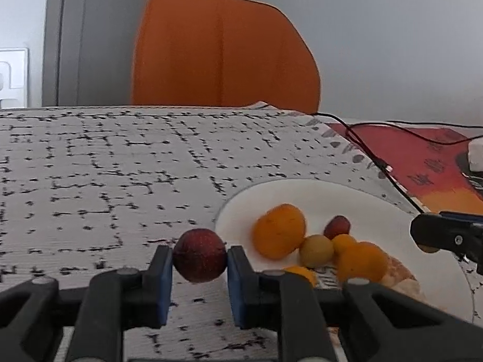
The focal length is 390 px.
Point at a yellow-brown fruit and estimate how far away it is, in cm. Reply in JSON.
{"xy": [316, 250], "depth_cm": 27.5}
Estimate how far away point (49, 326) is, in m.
0.080
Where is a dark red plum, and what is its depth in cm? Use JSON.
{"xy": [200, 255], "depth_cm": 13.6}
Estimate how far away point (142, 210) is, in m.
0.316
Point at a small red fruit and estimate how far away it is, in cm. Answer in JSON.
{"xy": [336, 227], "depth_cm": 30.3}
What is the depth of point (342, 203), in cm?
33.2
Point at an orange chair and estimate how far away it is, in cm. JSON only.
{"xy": [220, 59], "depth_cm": 84.4}
